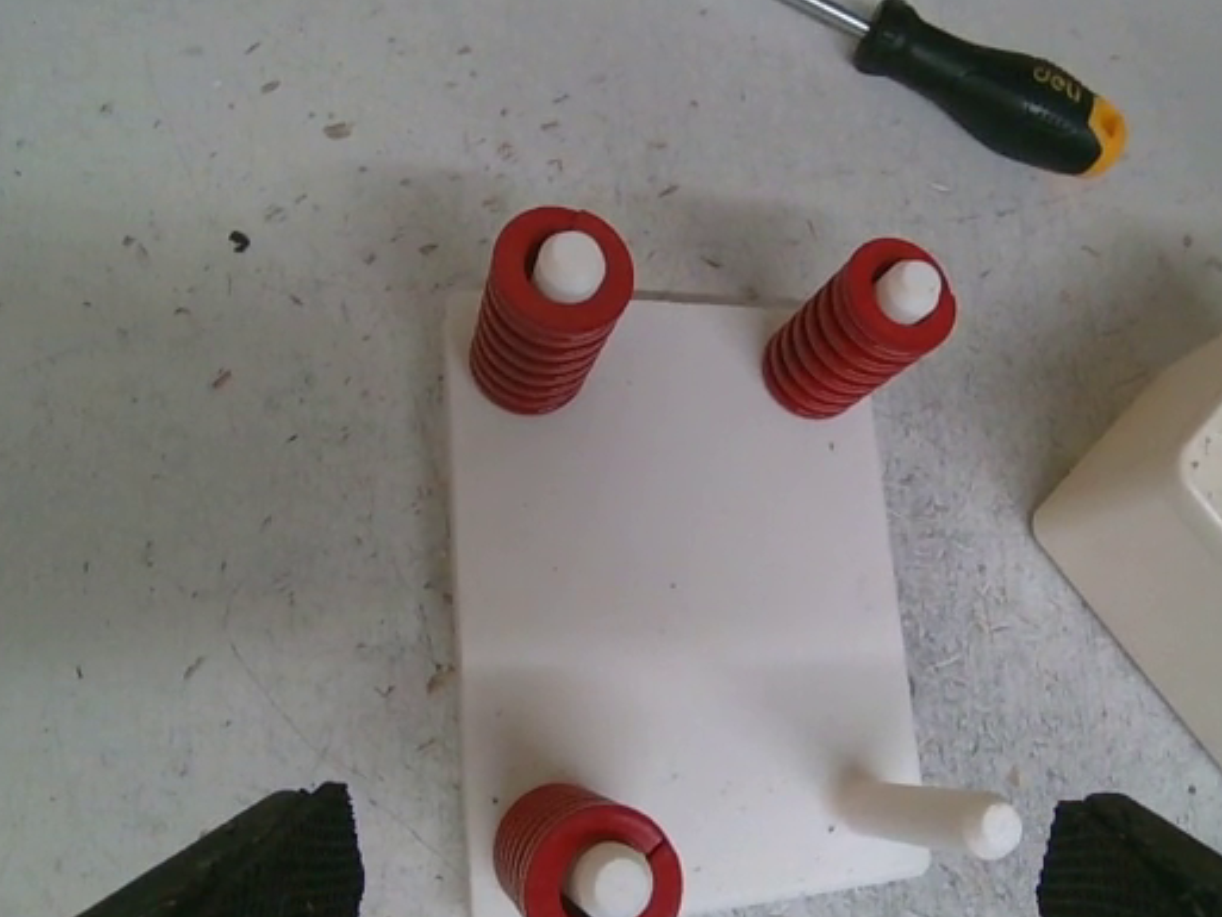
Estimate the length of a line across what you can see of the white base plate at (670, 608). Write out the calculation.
True size ≈ 12.0 cm
Edges: (456, 623), (892, 573)
Apparent size = √((892 − 456)² + (623 − 573)²) = 439 px
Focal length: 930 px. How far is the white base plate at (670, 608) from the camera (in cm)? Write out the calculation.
Distance from the camera = focal length × true size ÷ apparent size = 930 × 12.0 ÷ 439 = 25.4 cm
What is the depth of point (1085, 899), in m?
0.084
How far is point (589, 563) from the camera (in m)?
0.234
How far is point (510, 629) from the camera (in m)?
0.224
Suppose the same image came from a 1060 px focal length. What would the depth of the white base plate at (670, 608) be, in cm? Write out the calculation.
Distance from the camera = focal length × true size ÷ apparent size = 1060 × 12.0 ÷ 439 = 29.0 cm
